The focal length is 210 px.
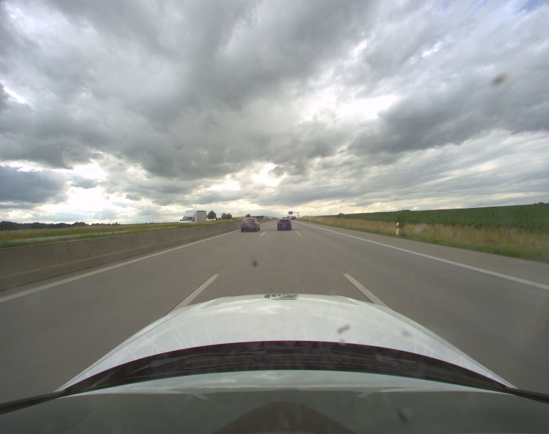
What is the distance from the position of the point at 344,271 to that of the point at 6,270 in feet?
26.6

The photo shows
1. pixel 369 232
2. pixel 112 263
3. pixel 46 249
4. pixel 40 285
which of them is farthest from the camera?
pixel 369 232

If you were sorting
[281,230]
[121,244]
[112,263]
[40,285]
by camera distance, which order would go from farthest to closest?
[281,230], [121,244], [112,263], [40,285]

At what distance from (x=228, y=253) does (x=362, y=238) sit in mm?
9785

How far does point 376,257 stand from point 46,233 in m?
36.5

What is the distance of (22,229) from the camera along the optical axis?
22889 mm

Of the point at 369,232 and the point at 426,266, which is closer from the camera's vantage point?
the point at 426,266

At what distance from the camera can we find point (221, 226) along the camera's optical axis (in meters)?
21.9

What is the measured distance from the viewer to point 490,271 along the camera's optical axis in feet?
18.0

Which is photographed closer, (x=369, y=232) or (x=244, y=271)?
(x=244, y=271)

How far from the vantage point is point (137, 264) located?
278 inches

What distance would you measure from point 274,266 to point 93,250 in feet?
20.1

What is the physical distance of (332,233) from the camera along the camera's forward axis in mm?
18894

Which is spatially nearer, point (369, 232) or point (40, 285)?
point (40, 285)

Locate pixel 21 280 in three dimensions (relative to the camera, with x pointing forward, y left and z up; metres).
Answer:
(4.92, 6.14, -1.53)

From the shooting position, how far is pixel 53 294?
14.0 ft

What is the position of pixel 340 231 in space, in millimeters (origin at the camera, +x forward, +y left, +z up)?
(20568, -6172, -1589)

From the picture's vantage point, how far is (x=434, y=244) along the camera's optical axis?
10903 millimetres

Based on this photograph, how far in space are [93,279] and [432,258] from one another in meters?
10.4

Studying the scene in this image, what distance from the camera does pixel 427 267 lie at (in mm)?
5986

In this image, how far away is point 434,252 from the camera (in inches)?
330

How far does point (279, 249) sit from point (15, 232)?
1252 inches

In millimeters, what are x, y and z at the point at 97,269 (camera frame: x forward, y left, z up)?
(6396, 5614, -1660)
